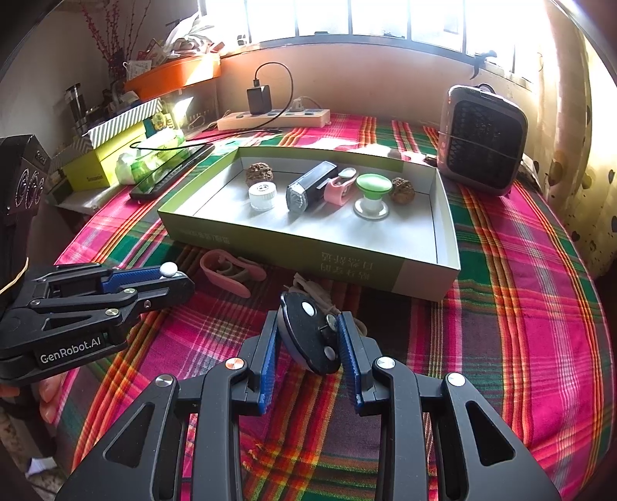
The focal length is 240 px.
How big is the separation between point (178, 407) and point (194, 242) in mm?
162

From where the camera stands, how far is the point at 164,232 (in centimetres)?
22.1

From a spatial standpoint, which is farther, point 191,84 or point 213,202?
point 191,84

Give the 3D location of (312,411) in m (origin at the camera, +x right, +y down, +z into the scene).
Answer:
(0.003, 0.083, 0.109)

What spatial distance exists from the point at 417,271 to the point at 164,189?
1.082ft

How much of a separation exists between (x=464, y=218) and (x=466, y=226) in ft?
0.051

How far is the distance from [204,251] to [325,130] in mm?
338

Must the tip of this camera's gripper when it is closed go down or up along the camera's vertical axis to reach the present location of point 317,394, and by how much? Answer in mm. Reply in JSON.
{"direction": "down", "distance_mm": 38}

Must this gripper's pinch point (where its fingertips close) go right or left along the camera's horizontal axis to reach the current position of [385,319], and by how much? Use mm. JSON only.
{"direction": "right", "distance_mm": 50}

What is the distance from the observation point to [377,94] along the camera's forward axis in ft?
1.497

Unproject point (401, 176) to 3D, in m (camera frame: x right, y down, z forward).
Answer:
(0.103, -0.089, 0.233)

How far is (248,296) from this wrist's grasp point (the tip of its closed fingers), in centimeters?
5.0

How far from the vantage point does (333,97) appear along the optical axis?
0.497 metres

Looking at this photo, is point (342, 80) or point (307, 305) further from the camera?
point (342, 80)

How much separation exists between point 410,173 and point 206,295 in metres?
0.229

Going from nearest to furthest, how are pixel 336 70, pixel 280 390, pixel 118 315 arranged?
pixel 118 315, pixel 280 390, pixel 336 70

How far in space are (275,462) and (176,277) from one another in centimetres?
12.5

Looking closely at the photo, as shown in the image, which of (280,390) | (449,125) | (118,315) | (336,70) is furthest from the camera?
(336,70)

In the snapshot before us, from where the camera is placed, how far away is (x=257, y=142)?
379 millimetres

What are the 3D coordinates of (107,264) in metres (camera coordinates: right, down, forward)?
(-0.223, 0.006, 0.197)

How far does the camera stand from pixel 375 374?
0.073 meters

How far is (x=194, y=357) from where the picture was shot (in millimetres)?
131

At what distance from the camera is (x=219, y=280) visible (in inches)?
6.25

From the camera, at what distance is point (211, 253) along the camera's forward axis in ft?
0.558

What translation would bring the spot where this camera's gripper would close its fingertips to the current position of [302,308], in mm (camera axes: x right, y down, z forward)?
(-3, -13, -20)

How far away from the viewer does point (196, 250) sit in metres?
0.198

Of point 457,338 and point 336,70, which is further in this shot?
point 336,70
